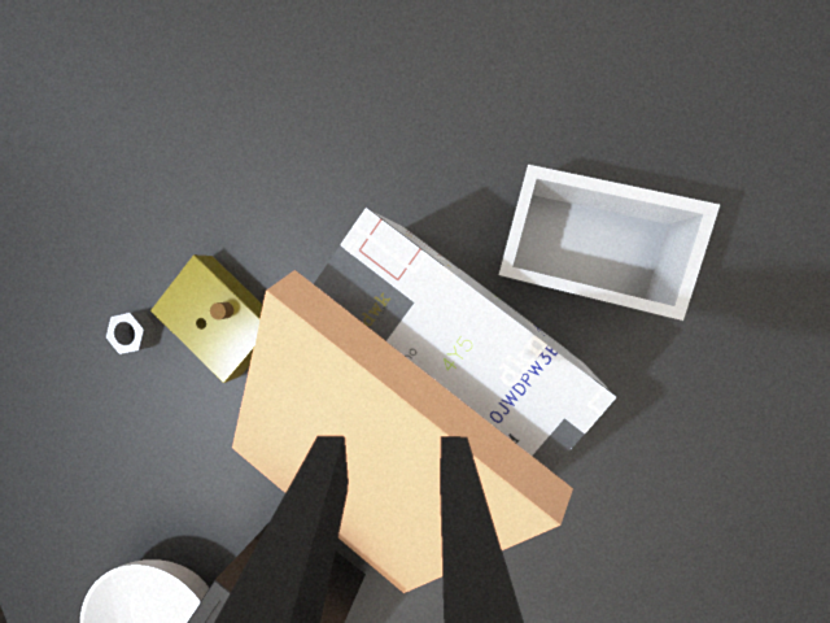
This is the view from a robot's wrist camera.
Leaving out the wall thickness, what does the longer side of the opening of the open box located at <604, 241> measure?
~77 mm.
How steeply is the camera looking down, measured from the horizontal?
~79 degrees.
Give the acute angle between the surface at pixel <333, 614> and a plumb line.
~0 degrees.
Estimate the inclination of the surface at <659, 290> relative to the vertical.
~0 degrees.
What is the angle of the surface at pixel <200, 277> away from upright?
~90 degrees.
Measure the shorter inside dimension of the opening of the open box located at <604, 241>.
~44 mm.
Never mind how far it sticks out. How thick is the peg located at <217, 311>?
~11 mm.
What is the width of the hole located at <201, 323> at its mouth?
~8 mm.
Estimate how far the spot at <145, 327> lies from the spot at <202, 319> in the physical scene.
~46 mm.
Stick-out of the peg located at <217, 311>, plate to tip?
~9 mm.
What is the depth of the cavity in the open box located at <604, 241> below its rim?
~47 mm.
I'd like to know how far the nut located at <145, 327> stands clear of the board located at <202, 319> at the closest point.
~17 mm.
